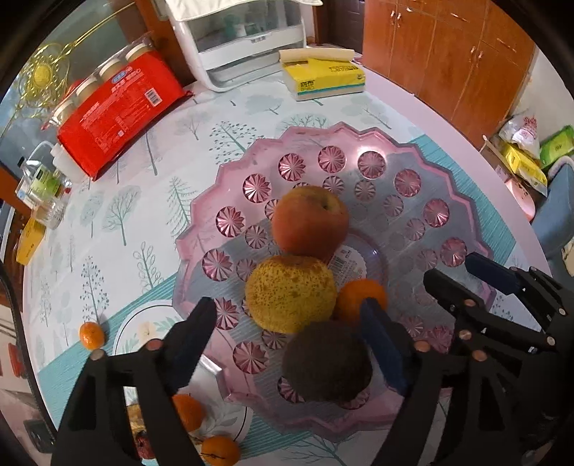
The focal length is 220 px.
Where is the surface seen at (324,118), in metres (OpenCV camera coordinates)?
(0.062, -0.201, 0.310)

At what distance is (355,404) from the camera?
0.124 metres

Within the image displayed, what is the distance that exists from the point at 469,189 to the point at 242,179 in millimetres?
314

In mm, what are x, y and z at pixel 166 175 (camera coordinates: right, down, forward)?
(-191, -109, 305)

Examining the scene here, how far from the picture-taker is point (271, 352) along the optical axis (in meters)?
0.166

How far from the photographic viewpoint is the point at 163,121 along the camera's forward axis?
0.377 m

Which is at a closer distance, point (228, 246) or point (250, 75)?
point (228, 246)

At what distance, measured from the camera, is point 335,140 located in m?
0.211

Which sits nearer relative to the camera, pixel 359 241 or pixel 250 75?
pixel 359 241

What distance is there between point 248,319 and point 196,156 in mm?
265

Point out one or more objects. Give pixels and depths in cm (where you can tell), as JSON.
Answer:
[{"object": "white plate", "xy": [144, 323], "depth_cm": 21.9}, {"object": "pink scalloped fruit tray", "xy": [413, 151], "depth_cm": 18.4}, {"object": "red apple", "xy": [310, 222], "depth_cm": 17.6}, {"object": "yellow pear", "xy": [291, 292], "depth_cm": 14.7}, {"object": "dark avocado", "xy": [325, 362]}, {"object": "red package", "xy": [115, 115]}]

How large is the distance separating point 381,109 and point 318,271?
332mm

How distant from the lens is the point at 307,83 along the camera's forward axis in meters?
0.300

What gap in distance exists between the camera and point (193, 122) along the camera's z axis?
35.3 centimetres

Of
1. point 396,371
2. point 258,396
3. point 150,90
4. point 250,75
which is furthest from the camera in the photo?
point 250,75

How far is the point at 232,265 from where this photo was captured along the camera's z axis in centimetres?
19.7

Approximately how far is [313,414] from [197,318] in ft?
0.349

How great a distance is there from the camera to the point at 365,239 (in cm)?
22.4
